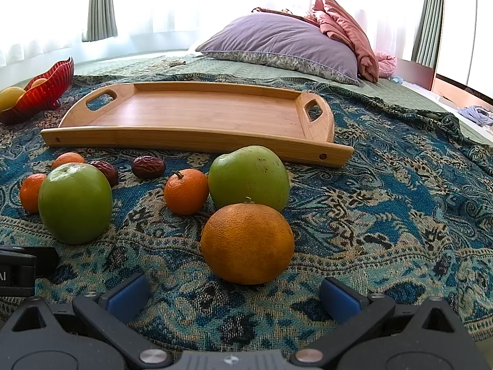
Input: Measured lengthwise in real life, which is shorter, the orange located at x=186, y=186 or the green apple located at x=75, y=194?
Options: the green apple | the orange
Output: the orange
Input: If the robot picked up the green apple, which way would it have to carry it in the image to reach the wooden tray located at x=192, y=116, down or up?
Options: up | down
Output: up
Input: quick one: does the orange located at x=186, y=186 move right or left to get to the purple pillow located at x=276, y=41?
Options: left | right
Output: right
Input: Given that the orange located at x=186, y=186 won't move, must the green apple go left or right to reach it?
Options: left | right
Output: right
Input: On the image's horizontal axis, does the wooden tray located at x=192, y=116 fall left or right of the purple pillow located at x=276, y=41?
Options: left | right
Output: left
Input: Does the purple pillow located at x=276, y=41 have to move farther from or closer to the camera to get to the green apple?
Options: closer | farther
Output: closer
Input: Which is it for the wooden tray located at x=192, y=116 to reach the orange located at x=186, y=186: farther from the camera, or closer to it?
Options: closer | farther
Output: closer
